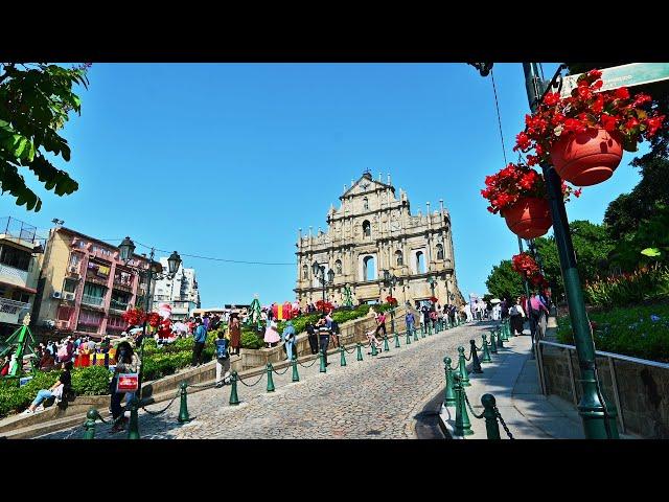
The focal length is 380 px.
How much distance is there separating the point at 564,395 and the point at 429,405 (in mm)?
2488

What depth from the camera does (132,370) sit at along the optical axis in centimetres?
820

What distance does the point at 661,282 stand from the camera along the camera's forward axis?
10.0 meters

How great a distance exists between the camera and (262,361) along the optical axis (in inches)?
630

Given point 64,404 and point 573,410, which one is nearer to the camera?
point 573,410

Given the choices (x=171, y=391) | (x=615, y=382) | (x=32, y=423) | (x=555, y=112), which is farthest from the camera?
(x=171, y=391)

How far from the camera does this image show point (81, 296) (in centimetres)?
3644

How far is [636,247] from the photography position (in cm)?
1270

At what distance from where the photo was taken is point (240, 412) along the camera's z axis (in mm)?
8727

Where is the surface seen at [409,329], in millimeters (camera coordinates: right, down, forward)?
(3980, 4203, 20469)

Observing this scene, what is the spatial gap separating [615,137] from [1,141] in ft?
14.6

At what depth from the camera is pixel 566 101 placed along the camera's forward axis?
9.27 ft

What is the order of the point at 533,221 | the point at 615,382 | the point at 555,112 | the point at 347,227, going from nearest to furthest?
the point at 555,112 < the point at 533,221 < the point at 615,382 < the point at 347,227

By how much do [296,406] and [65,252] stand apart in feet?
119

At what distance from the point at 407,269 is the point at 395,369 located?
125ft

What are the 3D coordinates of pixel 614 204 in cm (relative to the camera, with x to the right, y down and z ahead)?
(2081, -346, 2861)

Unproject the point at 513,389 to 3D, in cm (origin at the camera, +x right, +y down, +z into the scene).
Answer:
(378, 292, 810)

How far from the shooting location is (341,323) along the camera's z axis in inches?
971

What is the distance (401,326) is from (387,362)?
1462 centimetres

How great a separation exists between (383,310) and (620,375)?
24.5 metres

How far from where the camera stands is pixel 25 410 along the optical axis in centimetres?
952

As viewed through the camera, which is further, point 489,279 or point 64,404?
point 489,279

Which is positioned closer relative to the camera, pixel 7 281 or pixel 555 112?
pixel 555 112
